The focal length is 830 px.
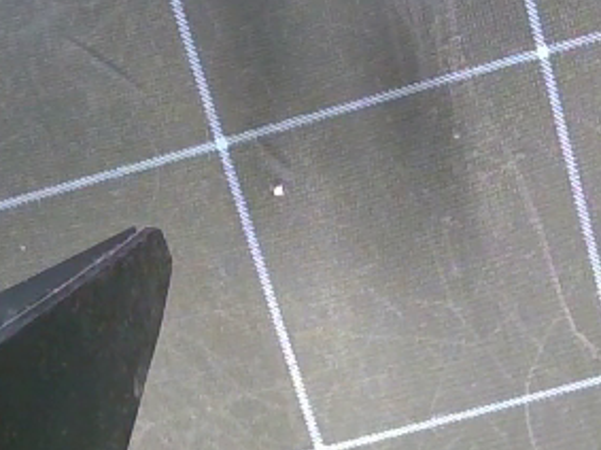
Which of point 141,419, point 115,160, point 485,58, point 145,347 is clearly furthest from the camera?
point 141,419

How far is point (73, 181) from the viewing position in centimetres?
27.7

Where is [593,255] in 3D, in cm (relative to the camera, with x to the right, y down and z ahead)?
(9.4, 1.0, 25.8)

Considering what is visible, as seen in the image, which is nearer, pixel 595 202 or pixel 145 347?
pixel 145 347

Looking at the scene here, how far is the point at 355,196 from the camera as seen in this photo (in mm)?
265

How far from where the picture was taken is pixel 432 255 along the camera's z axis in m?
0.266

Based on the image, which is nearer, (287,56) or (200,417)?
(287,56)

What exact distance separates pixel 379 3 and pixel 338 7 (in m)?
0.012

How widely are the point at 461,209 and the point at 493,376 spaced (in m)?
0.058

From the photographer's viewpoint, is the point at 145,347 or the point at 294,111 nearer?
the point at 145,347

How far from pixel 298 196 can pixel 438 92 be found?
5.5 cm

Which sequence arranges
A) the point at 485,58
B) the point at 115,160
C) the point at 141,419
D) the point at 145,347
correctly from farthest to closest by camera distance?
the point at 141,419
the point at 115,160
the point at 485,58
the point at 145,347

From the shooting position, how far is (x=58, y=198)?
27.9cm

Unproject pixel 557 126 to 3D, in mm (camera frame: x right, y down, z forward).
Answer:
(80, -31, 249)

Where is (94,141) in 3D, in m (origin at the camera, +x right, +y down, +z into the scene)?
(-0.064, -0.027, 0.273)

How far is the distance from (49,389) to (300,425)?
0.184 meters

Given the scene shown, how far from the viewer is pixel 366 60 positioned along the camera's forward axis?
25.3 centimetres

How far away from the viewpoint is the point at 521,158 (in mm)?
254

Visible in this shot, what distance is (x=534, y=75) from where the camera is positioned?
0.809ft

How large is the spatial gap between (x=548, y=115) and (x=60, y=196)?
6.20 inches

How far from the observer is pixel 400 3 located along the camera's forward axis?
24.8cm

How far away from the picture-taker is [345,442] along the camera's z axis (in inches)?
11.25

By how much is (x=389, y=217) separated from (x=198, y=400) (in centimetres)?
9.0
